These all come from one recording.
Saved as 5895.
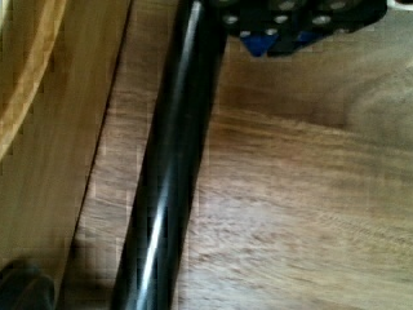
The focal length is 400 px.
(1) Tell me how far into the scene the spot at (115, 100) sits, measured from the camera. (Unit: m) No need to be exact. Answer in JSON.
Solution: {"result_m": 0.22}
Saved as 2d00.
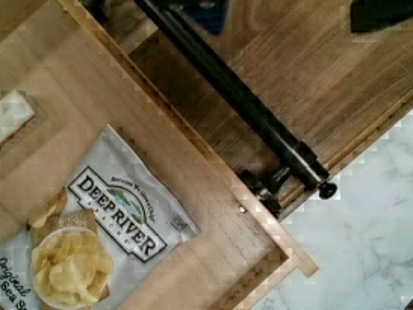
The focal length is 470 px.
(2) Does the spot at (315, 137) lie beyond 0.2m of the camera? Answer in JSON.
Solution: {"result": true}
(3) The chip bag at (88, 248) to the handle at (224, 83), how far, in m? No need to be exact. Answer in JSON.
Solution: {"result_m": 0.18}
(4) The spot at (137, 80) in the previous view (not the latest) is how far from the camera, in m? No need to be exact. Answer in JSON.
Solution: {"result_m": 0.22}
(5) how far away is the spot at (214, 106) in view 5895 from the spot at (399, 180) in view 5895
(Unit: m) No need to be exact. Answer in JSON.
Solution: {"result_m": 0.10}
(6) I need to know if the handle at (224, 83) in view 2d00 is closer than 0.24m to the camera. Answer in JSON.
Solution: {"result": false}
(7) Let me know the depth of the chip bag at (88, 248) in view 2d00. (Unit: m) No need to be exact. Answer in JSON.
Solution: {"result_m": 0.40}
